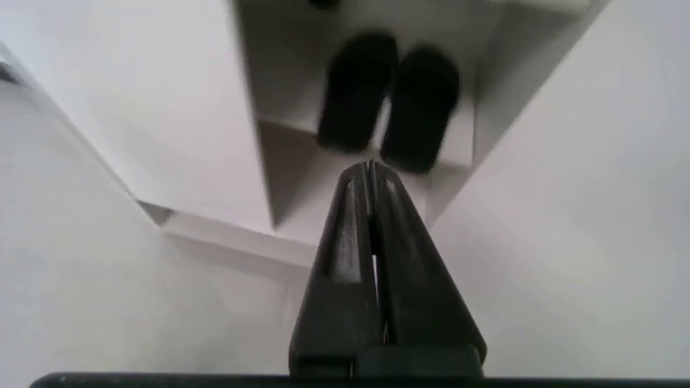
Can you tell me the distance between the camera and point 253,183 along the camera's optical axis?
0.56 meters

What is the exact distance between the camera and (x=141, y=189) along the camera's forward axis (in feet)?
2.20

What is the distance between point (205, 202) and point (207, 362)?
0.36 meters

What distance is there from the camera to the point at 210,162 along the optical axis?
0.53 meters

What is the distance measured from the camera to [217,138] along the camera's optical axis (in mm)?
473

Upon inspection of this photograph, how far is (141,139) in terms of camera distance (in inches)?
20.37

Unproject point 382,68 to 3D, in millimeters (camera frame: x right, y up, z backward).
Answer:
(54, 170, -479)

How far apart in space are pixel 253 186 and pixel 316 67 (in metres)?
0.21

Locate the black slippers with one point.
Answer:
[422, 109]

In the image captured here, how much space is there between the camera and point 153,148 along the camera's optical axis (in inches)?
20.91

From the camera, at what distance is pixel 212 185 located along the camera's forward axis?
0.60m

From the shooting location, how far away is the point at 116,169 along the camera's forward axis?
623mm

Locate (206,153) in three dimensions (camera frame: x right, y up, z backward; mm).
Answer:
(-199, 58, -514)

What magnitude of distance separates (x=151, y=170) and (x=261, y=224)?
0.21 metres
